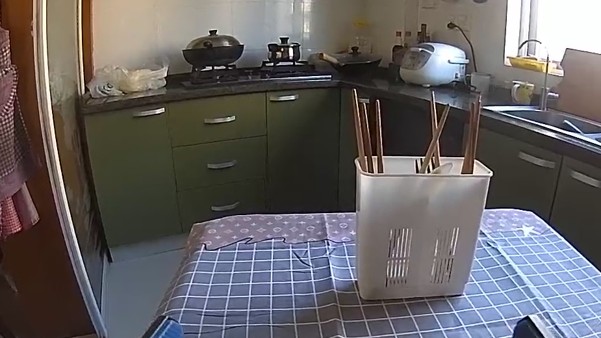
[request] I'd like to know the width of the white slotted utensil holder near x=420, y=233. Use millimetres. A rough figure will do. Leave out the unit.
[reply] 138
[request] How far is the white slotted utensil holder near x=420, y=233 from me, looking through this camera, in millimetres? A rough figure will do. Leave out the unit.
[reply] 429
